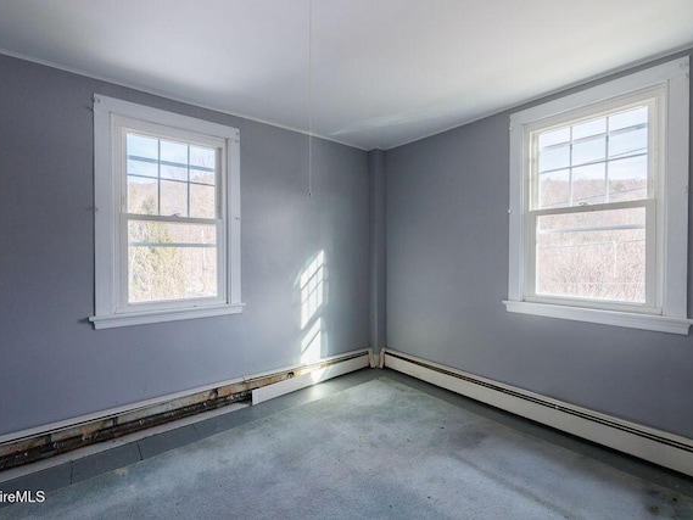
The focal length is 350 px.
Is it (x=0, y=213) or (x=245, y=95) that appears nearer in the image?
(x=0, y=213)

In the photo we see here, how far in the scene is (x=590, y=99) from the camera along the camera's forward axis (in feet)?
8.08

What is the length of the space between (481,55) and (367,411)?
8.97 ft

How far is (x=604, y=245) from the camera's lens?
2.48 m

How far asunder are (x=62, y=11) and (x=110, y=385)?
228 centimetres

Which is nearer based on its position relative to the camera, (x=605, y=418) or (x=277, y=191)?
(x=605, y=418)

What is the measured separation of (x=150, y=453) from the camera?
2.27m

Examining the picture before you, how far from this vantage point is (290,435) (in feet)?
8.25

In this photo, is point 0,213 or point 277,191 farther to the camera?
point 277,191

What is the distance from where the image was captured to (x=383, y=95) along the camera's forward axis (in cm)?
272

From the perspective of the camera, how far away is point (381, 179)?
4056mm

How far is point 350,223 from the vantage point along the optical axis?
389 cm

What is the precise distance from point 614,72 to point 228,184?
9.67 feet

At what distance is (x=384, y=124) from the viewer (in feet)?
10.8

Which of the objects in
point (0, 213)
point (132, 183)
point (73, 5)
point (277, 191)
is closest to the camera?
point (73, 5)

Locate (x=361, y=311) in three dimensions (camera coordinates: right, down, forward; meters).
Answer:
(0.16, 0.59, 4.03)

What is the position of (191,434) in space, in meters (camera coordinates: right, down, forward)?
(-1.15, 1.29, 2.54)

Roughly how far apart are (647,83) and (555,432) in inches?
96.1

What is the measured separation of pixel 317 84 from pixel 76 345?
97.5 inches

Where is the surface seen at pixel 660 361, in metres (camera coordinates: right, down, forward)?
(1.96, 0.63, 2.21)

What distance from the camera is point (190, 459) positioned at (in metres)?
2.21

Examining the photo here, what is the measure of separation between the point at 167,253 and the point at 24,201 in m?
0.90

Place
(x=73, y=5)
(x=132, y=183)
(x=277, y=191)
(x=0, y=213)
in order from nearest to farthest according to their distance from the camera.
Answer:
1. (x=73, y=5)
2. (x=0, y=213)
3. (x=132, y=183)
4. (x=277, y=191)
